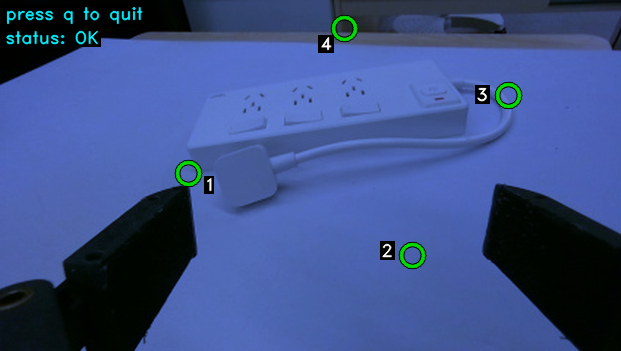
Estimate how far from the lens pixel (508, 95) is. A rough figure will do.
Roughly 0.27 m.

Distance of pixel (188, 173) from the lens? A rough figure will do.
Roughly 0.26 m.

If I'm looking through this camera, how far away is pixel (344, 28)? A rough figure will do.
Roughly 1.50 m.

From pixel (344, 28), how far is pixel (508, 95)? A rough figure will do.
Roughly 1.38 m.

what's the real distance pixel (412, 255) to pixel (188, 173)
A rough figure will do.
Roughly 0.18 m.

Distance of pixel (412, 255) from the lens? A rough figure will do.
Roughly 0.17 m.

